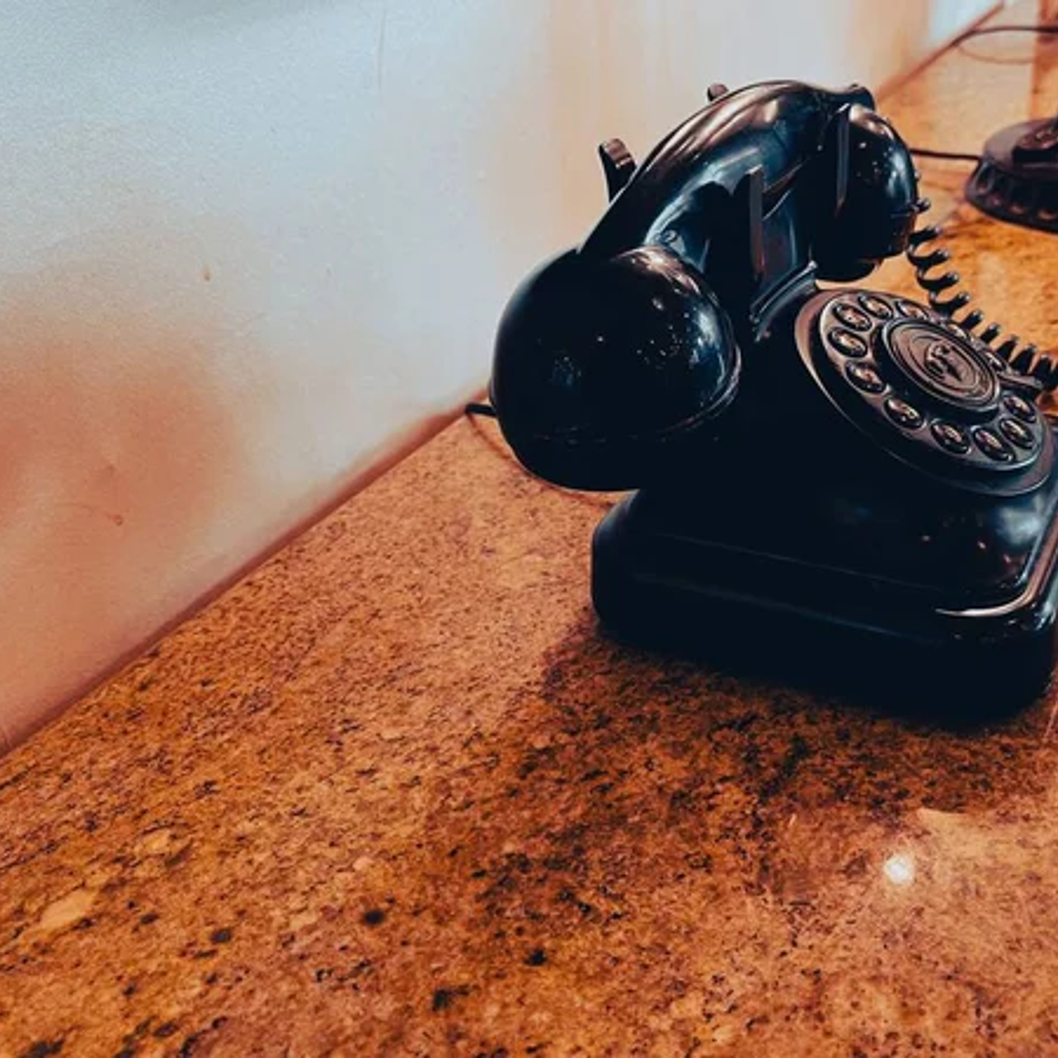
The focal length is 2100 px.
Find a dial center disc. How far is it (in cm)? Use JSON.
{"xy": [941, 365], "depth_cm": 74.9}
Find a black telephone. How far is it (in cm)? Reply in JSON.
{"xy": [824, 414], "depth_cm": 71.6}
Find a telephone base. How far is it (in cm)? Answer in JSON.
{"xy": [861, 581], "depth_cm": 70.7}
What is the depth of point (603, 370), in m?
0.657
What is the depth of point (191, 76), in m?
0.765
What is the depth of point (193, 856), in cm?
68.7
